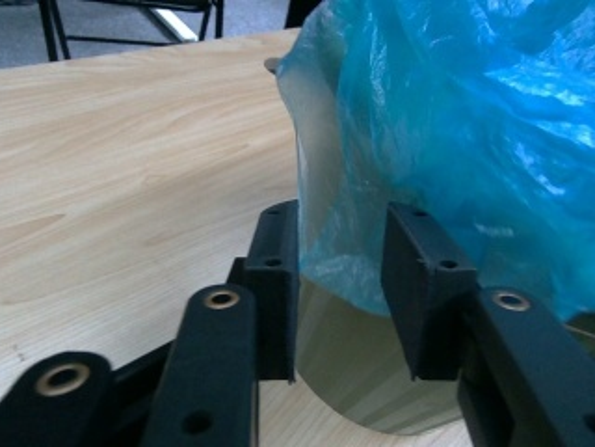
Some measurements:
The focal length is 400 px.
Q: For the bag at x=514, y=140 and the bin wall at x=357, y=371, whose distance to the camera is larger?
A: The bin wall sits farther back.
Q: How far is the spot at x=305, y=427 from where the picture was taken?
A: Roughly 9.6in.
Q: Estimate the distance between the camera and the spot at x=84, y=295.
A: 10.3in, roughly.
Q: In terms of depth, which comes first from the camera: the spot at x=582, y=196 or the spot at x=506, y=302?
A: The nearer one is the spot at x=506, y=302.
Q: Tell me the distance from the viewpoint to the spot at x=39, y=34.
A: The depth is 58.0in.
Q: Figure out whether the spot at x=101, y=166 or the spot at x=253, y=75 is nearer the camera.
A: The spot at x=101, y=166, I think.
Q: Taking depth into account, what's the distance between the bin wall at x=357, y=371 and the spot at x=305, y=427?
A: Close to 2.4in.
